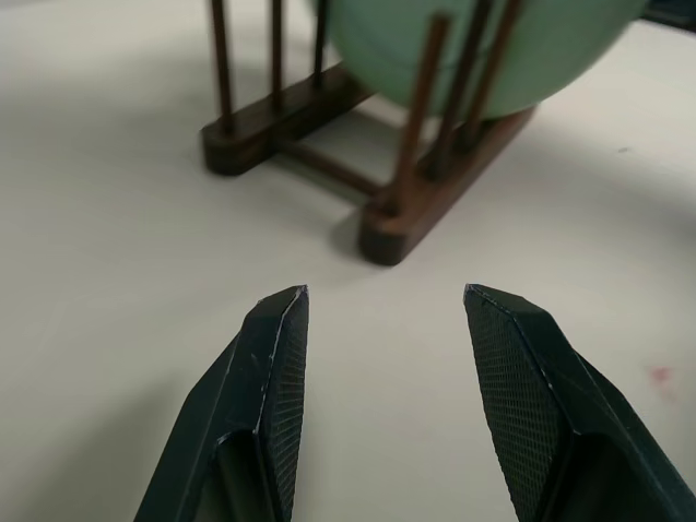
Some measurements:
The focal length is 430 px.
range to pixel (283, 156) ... 23.8 cm
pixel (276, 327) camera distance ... 7.6 cm
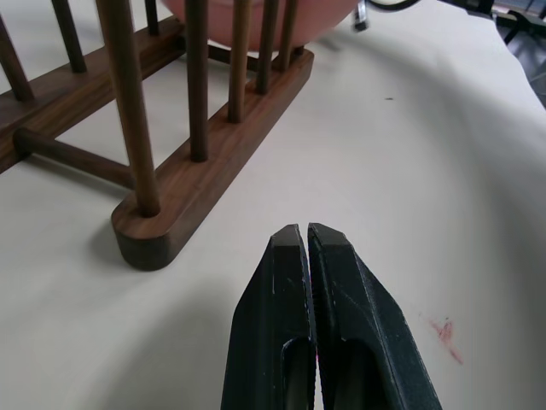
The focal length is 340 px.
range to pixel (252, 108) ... 19.2 cm
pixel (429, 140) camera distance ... 23.3 cm
